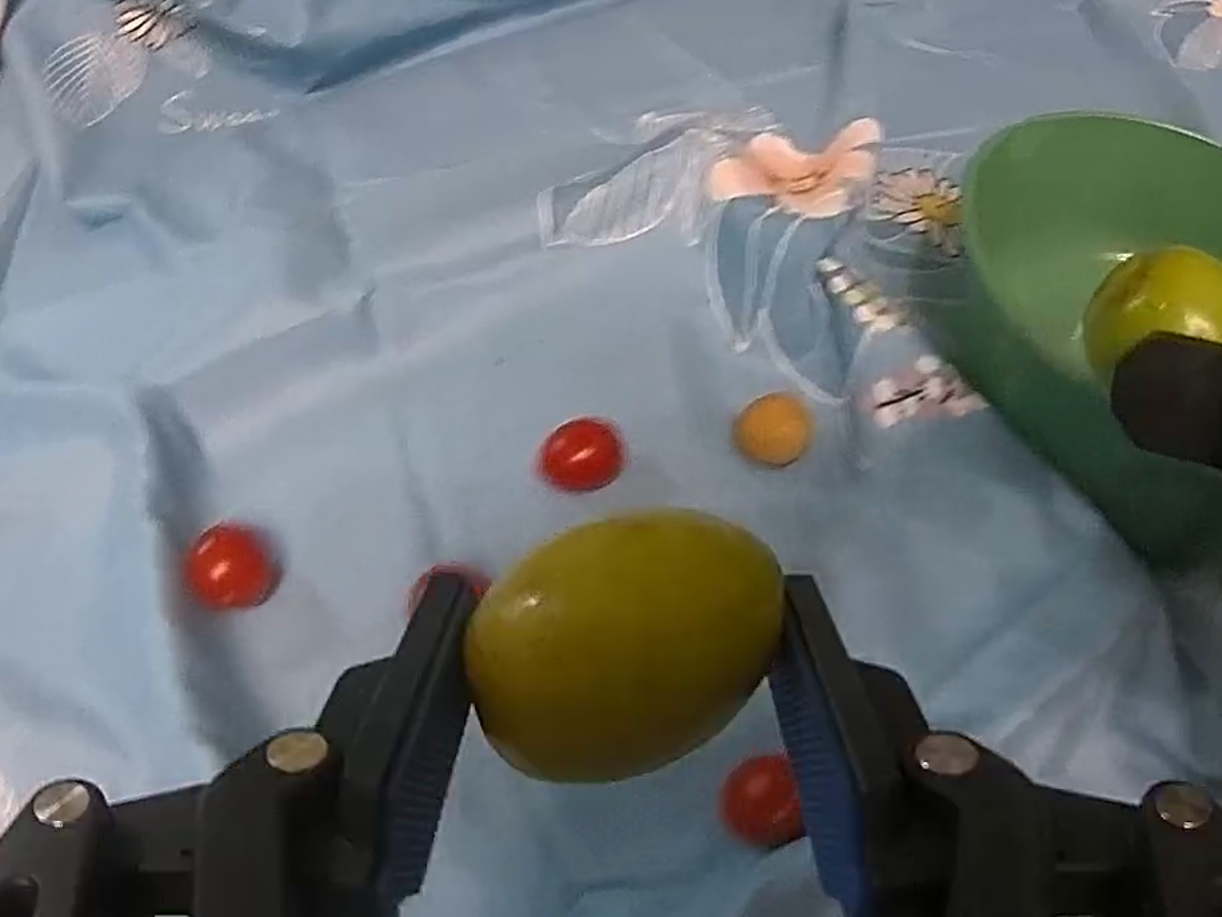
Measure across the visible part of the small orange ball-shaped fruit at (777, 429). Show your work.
Physical size ≈ 2.9 cm
Opposite edges: (737, 450), (811, 413)
Apparent size = √((811 − 737)² + (450 − 413)²) = 83 px
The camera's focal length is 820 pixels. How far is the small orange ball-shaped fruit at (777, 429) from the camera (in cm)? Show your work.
Distance = focal length × physical size ÷ apparent size = 820 × 2.9 ÷ 83 = 28.7 cm
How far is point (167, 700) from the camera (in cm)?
21.1
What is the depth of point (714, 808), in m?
0.215
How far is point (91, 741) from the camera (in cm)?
22.1
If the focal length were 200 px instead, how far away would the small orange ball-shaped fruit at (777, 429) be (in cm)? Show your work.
Distance = focal length × physical size ÷ apparent size = 200 × 2.9 ÷ 83 = 7.0 cm
